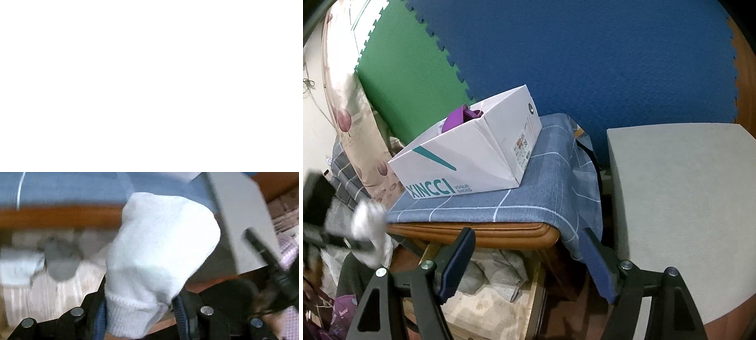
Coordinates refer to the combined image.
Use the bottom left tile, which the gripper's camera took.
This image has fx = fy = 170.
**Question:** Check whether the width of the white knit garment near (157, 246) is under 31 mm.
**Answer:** no

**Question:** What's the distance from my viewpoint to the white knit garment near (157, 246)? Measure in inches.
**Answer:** Somewhere near 3.4 in.

